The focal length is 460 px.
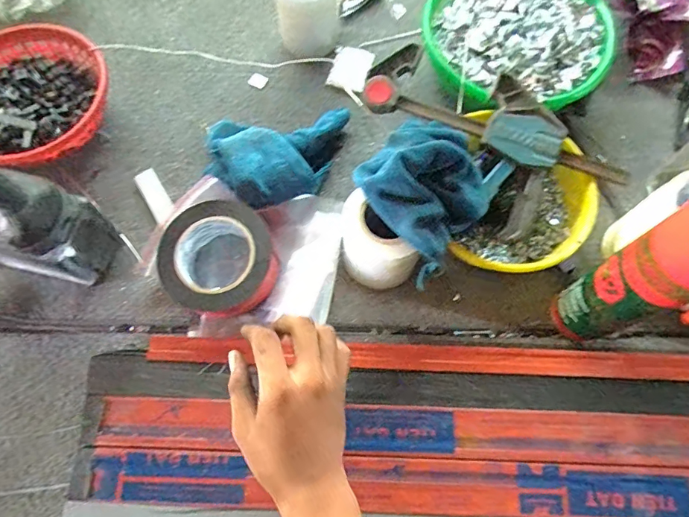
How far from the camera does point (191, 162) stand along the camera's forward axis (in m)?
0.581

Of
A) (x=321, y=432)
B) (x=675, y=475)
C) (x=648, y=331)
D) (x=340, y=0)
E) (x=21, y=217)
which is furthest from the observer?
(x=340, y=0)

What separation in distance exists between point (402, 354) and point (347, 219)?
15.2cm

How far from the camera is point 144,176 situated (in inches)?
22.19

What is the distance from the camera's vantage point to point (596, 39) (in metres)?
0.557

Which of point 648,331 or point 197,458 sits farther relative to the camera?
point 648,331

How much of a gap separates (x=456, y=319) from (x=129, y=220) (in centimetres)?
40.3

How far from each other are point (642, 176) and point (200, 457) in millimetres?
612

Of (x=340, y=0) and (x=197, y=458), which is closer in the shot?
(x=197, y=458)

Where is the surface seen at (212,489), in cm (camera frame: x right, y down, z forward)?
(-12.7, 22.3, 44.5)

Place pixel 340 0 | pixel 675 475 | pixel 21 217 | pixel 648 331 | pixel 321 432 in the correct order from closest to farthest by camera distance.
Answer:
pixel 321 432
pixel 21 217
pixel 675 475
pixel 648 331
pixel 340 0

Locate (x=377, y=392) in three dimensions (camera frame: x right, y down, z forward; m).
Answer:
(0.034, 0.137, 0.471)

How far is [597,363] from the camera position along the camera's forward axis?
0.476 m

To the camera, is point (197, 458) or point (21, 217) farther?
point (197, 458)

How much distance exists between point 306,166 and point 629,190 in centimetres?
40.1

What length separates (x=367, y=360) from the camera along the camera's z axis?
477mm

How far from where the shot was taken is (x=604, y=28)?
566 millimetres

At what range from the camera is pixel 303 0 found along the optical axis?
22.71 inches

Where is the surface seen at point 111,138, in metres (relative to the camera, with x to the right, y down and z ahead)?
(-0.283, -0.146, 0.561)

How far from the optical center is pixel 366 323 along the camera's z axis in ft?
1.707

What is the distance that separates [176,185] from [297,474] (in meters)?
0.368

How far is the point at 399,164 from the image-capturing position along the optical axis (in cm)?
42.6

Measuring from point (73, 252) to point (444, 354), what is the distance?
1.256ft
